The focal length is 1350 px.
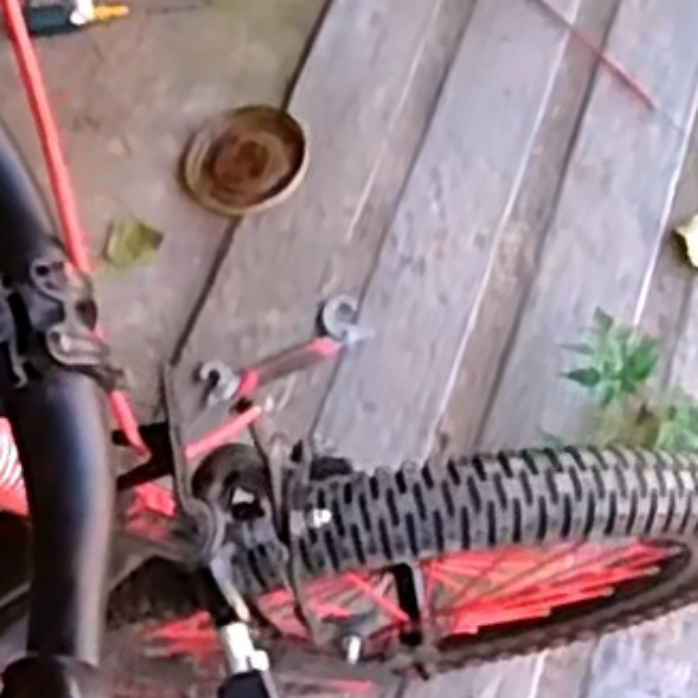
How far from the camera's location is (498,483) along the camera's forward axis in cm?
74.5

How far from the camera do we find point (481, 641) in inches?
44.99

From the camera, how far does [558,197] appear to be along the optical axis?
1.366 m

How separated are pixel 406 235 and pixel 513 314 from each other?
0.133 meters

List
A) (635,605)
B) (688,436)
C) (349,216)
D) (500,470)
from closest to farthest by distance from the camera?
1. (500,470)
2. (635,605)
3. (688,436)
4. (349,216)

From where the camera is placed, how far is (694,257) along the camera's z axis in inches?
52.57

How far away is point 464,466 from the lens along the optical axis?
74.8 cm

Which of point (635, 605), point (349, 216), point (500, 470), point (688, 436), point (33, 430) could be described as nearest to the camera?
point (33, 430)

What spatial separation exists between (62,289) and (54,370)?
28mm

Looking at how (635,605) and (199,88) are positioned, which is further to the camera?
(199,88)

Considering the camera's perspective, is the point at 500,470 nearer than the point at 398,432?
Yes

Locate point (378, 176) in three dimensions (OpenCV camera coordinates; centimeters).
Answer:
(3.0, -17.6, 137.4)

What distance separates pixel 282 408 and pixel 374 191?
24.7 centimetres

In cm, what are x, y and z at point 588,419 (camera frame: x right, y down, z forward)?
(22.5, 6.6, 127.0)

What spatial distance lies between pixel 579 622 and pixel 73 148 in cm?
75.2

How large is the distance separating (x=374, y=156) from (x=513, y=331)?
0.232 meters

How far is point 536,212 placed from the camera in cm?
136.5

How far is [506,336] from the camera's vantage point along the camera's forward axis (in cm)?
132.2

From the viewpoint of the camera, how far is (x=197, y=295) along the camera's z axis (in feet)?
4.366

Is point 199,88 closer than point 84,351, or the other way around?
point 84,351

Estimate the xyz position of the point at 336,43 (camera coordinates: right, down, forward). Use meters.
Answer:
(-0.013, -0.321, 1.419)

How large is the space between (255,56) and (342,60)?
0.093 meters

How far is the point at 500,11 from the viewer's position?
145.6cm
